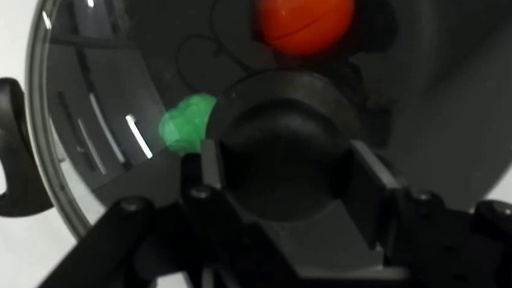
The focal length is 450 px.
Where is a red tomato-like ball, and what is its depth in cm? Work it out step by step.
Position in the image: (306, 3)
Endpoints: (258, 8), (354, 8)
Span in pixels = 354 - 258 = 96 px
True span ≈ 5.7 cm
Depth = focal length * true span / span in pixels = 450 * 5.7 / 96 = 26.7 cm
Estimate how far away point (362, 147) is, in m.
0.16
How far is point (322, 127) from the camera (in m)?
0.15
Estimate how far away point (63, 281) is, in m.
0.09
